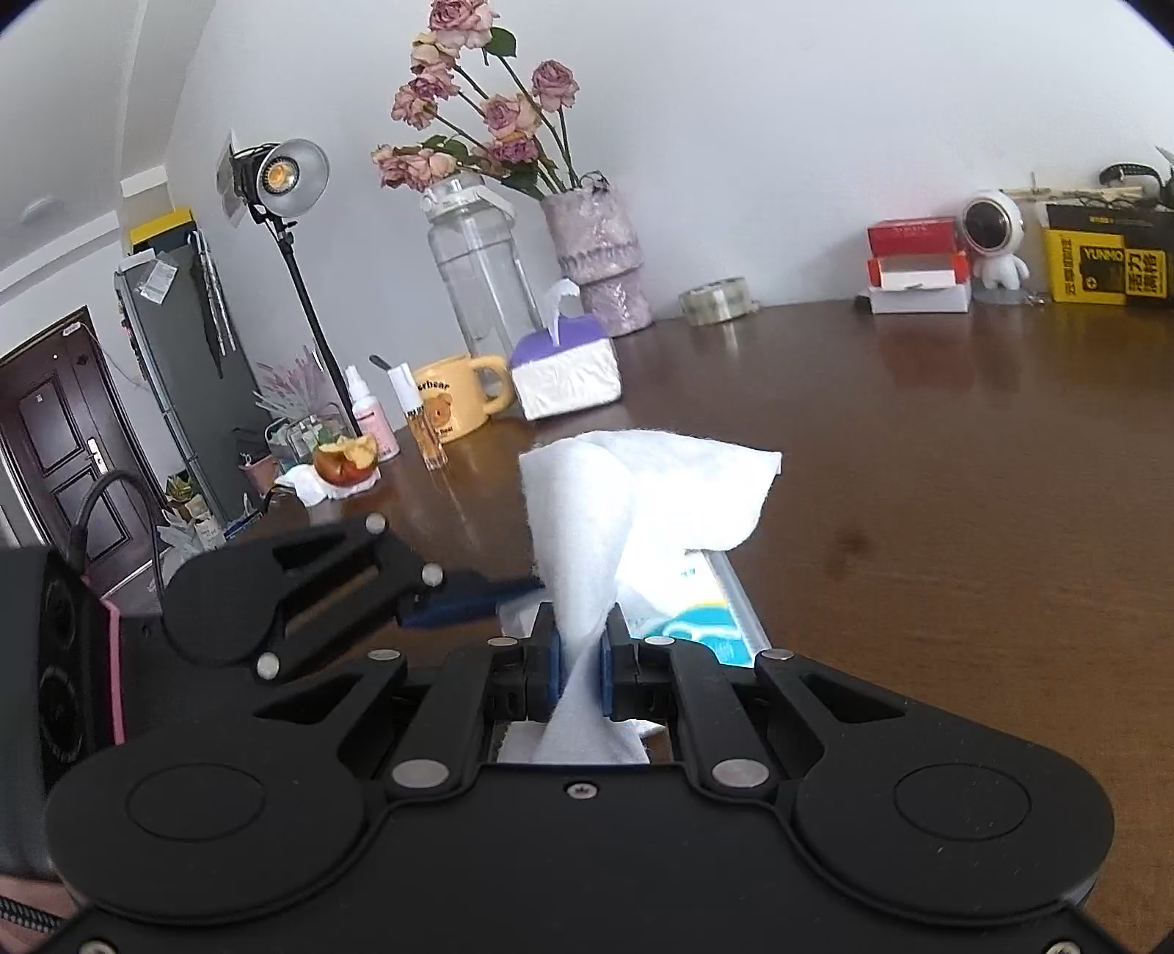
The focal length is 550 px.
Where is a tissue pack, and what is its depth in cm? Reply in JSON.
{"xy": [563, 375], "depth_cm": 49.8}
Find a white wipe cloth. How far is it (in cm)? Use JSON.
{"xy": [639, 500], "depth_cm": 14.1}
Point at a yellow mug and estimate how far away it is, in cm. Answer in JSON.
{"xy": [452, 397], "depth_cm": 56.2}
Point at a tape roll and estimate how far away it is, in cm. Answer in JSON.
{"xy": [716, 300], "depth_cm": 68.2}
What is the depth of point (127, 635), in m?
0.12
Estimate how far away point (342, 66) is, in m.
0.96
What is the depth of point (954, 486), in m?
0.23
